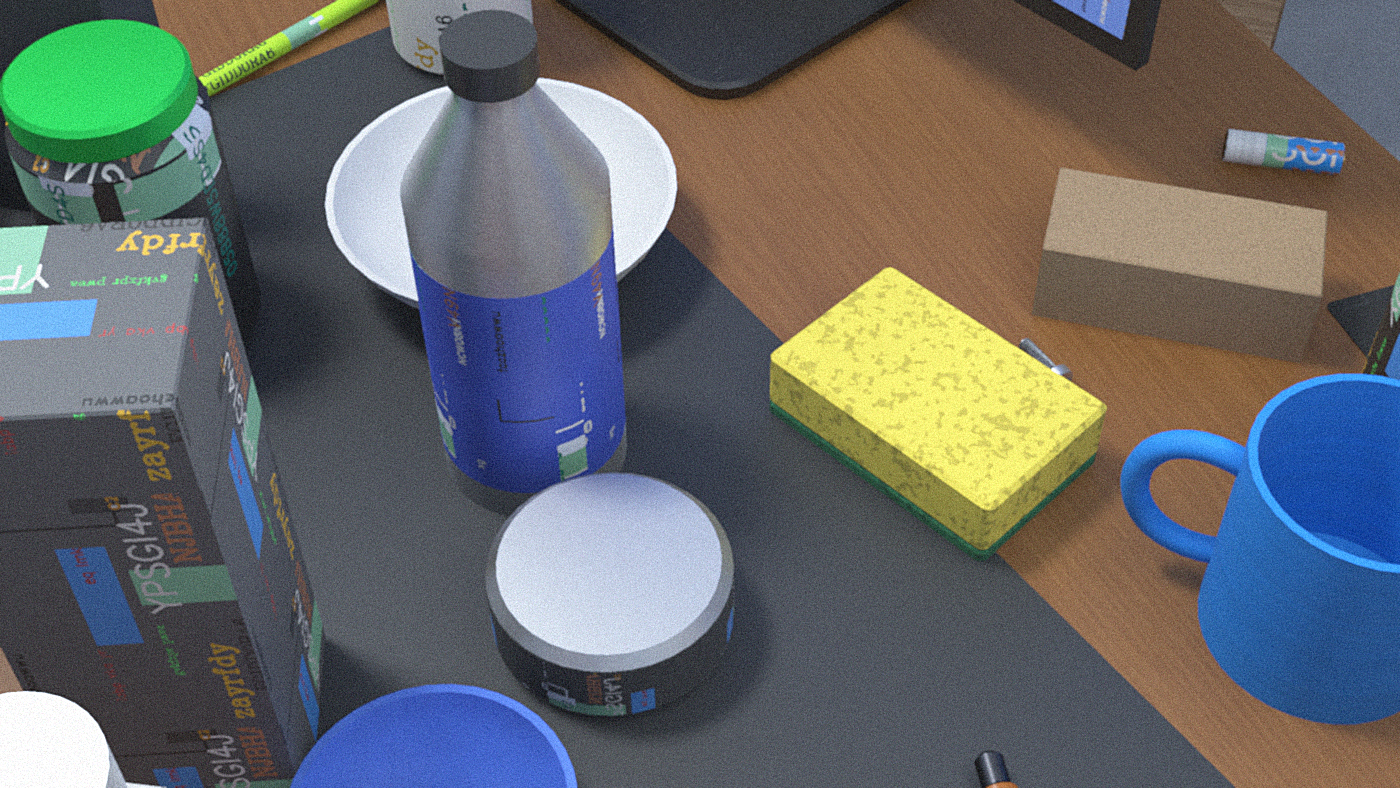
Depth estimate for pixel (667, 593), please. Measure in inches. Return JSON.
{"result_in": 24.2}

the bottle at pixel (514, 273) further than 10 inches from cam
Return JSON.
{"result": true}

Which is the far one, the battery at pixel (1283, 152) or pixel (110, 407)? Return JSON.
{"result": "battery at pixel (1283, 152)"}

Compute the norm of the vector from pixel (1296, 643) to the bottle at pixel (514, 273). Measure in inches. Return JSON.
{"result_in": 11.1}

How far into the scene is pixel (795, 596), counting from the camera (inches)? Return JSON.
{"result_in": 25.9}

From this vantage point, how far off is the sponge at pixel (936, 411) (inches)? Return JSON.
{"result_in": 26.5}

The battery at pixel (1283, 152) to pixel (667, 593), how far (inches)? Return JSON.
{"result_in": 14.5}

What's the camera depth reading for the box at pixel (1182, 265) (inches)? Return JSON.
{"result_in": 28.2}

